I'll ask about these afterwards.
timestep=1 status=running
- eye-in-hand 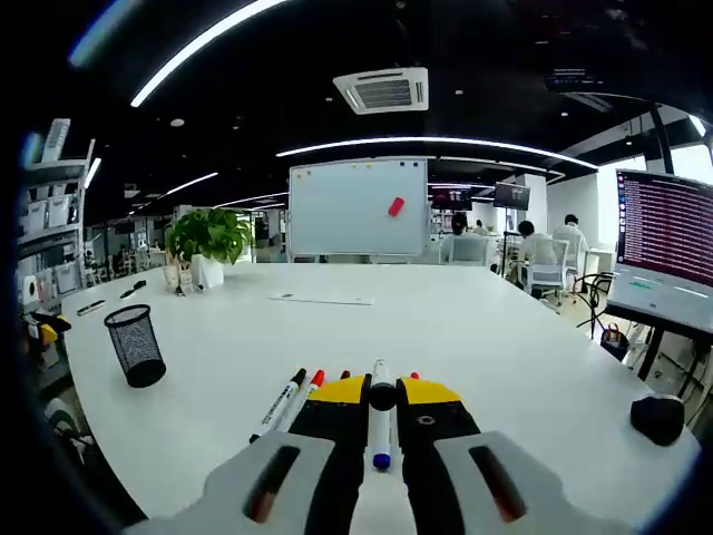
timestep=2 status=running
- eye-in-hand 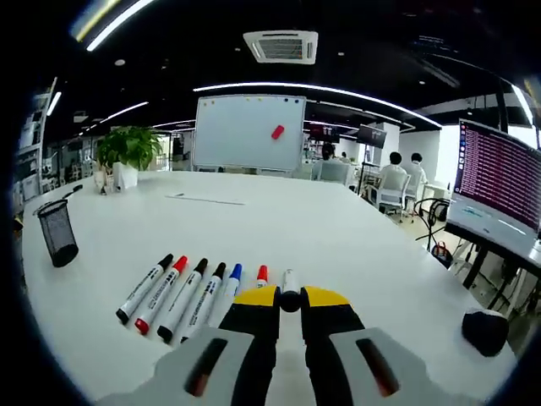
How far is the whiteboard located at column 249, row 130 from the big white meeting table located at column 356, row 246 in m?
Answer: 1.21
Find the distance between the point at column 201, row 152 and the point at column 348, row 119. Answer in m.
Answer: 5.69
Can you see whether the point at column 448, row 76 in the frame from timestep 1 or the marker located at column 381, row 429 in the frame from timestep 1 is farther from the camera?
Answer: point at column 448, row 76 in the frame from timestep 1
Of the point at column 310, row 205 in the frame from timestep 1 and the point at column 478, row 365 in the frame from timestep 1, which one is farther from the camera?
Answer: point at column 310, row 205 in the frame from timestep 1
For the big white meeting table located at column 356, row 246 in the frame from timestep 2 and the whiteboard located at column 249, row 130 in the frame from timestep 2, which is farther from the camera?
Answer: whiteboard
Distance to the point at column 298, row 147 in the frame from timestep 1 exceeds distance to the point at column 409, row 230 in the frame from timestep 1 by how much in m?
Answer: 2.48
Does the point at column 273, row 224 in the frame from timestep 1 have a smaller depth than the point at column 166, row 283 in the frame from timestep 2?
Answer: no
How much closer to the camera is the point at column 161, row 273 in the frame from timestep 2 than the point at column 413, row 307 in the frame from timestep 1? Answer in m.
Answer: 0.36
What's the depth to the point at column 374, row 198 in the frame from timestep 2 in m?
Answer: 2.56
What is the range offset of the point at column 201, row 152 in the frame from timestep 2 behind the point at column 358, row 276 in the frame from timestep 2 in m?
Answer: 1.09
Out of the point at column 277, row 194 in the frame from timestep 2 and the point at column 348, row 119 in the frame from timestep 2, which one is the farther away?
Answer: point at column 348, row 119 in the frame from timestep 2
